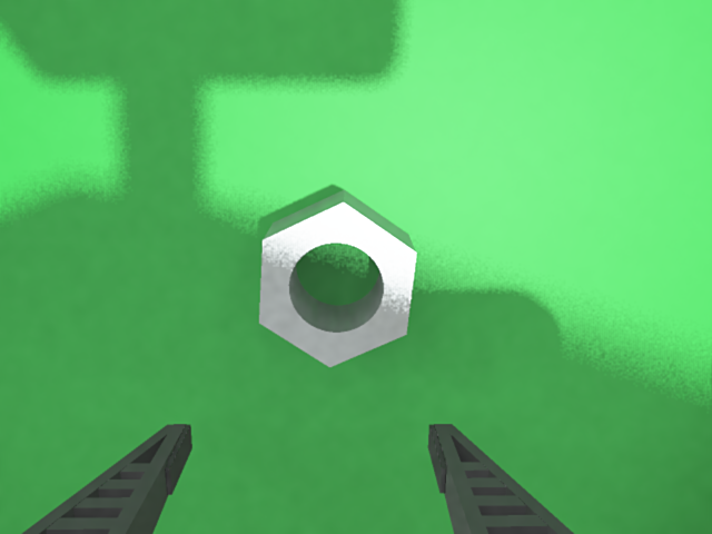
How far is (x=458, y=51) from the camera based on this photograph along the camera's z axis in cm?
12.8

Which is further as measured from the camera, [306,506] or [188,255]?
[306,506]

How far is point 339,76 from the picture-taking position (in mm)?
129

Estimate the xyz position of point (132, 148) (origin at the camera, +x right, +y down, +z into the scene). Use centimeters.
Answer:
(-5.0, -2.7, 13.3)

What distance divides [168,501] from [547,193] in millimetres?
127

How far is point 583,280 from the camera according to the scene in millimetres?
143

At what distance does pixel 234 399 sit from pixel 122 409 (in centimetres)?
2.9

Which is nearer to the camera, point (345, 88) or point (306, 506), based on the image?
point (345, 88)

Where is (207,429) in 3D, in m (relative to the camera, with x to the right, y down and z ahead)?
(-0.039, 0.043, 0.154)

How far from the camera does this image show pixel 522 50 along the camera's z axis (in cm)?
12.8

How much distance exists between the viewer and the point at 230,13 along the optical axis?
12.6 centimetres

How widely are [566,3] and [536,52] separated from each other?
1.1cm

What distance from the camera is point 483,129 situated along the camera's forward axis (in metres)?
0.133

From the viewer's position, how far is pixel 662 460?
15.8cm

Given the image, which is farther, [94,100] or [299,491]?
[299,491]

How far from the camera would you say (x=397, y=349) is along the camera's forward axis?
0.486 feet

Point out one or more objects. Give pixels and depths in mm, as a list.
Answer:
- nut (318, 318): 134 mm
- bin (437, 137): 133 mm

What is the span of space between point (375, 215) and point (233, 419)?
0.066 meters
